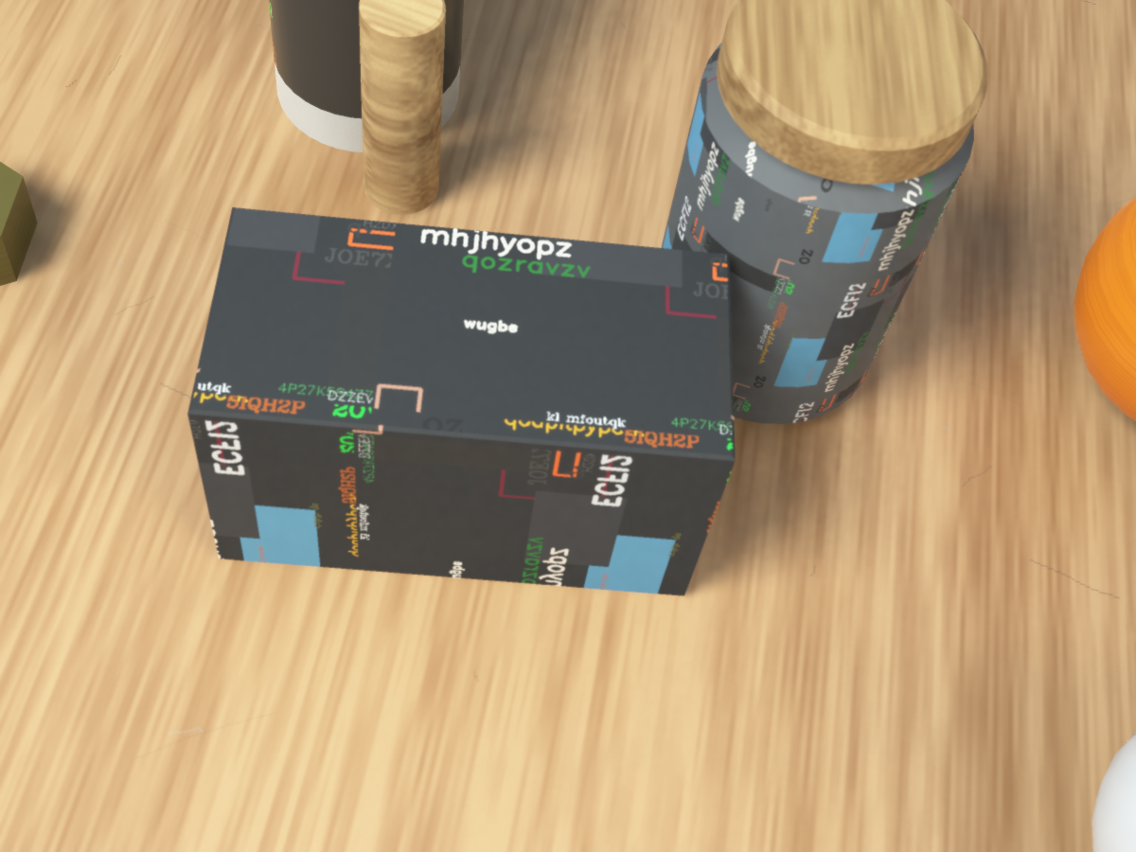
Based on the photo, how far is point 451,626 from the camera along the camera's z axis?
37.6cm

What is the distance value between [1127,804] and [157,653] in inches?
9.08

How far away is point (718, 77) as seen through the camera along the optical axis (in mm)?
345

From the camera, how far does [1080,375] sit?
44.1 centimetres

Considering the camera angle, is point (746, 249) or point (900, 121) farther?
point (746, 249)

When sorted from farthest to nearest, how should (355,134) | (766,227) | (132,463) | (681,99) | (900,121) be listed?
(681,99)
(355,134)
(132,463)
(766,227)
(900,121)

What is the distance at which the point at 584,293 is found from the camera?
0.350 meters

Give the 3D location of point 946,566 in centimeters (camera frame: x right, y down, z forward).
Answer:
(10.3, 3.8, 40.0)

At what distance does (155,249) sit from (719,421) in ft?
0.629

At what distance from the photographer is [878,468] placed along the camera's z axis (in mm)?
416

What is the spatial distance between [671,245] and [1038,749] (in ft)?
0.529

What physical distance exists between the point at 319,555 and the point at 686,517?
3.77 inches

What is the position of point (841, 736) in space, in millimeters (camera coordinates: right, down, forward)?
(69, 79, 370)

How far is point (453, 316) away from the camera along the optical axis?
34.2 cm

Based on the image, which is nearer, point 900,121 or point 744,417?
point 900,121

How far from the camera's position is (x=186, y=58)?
0.475m

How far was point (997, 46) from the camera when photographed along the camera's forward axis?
518mm
